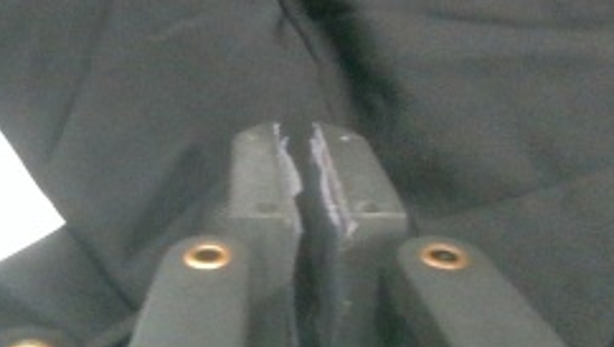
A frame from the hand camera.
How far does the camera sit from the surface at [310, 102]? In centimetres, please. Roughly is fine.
Maybe 12 cm.
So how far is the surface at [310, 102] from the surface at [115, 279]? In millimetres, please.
About 56 mm apart.
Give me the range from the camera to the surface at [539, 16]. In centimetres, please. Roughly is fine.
14 cm from the camera.
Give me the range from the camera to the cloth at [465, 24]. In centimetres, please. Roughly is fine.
That's 13 cm.
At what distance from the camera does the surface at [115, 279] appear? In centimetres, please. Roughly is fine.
Depth: 10 cm.
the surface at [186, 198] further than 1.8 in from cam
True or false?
true
